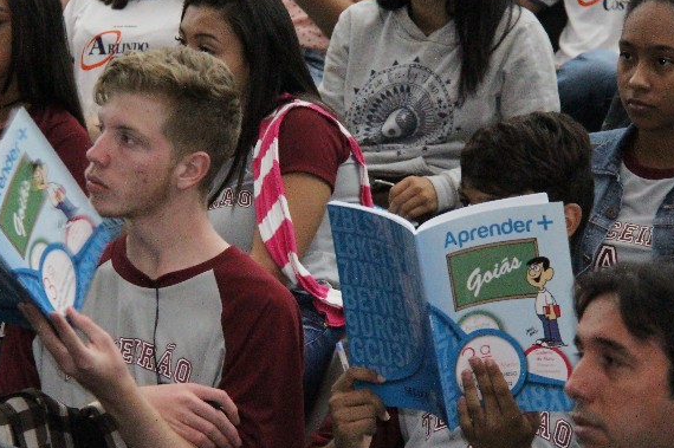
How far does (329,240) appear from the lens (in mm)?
6937

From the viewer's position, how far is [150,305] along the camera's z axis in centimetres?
550

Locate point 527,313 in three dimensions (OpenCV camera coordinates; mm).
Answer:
(308, 145, 4757)

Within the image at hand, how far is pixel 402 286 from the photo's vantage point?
488 cm

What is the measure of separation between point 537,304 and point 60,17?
332 cm

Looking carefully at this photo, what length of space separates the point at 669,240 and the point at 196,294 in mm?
1322

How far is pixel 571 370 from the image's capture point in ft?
15.5

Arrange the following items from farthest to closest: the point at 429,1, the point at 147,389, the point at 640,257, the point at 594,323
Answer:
1. the point at 429,1
2. the point at 640,257
3. the point at 147,389
4. the point at 594,323

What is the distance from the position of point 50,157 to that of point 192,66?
0.57m

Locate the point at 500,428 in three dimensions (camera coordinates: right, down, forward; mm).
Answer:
(269, 336, 4837)

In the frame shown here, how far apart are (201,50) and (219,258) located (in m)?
1.58

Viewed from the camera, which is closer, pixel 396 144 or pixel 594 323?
pixel 594 323

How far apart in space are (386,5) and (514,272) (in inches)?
137

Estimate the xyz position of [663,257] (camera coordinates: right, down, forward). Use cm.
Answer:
(70, 7, 627)

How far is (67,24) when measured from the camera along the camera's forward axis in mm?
9091

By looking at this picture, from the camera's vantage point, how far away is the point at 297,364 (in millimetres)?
5369

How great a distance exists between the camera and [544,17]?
991 centimetres

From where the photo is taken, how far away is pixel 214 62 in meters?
5.73

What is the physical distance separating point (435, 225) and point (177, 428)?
0.67 meters

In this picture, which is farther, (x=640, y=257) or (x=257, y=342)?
(x=640, y=257)

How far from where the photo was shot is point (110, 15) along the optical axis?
347 inches

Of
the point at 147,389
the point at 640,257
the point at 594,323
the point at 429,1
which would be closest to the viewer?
the point at 594,323
